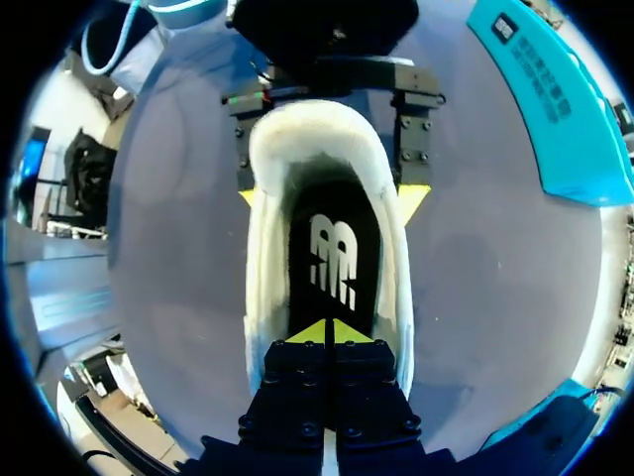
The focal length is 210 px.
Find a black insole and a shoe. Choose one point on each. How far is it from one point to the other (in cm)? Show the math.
Black insole: at (333, 220), depth ≈ 12.3 cm
Shoe: at (327, 247), depth ≈ 12.7 cm
Gap across the image ≈ 1.6 cm
Depth gap = 12.7 - 12.3 = 0.4 cm
Straight-line distance = √(gap across the image² + depth gap²) = √(1.6² + 0.4²) = 1.6 cm
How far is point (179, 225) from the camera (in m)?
0.178
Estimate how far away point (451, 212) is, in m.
0.163
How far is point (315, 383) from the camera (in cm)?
6.6
